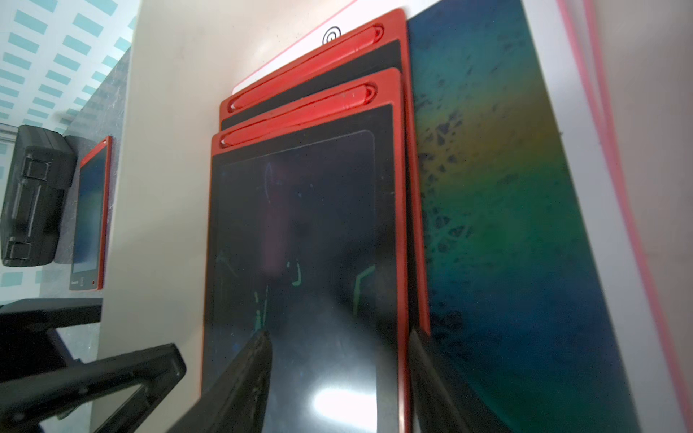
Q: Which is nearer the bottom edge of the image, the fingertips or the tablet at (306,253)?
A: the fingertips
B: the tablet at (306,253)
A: A
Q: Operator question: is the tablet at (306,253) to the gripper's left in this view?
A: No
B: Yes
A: B
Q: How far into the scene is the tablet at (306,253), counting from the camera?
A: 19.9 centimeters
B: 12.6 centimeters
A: B
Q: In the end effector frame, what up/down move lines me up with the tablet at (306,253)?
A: 1.3 centimeters up
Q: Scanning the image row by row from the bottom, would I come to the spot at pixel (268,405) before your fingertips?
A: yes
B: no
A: A
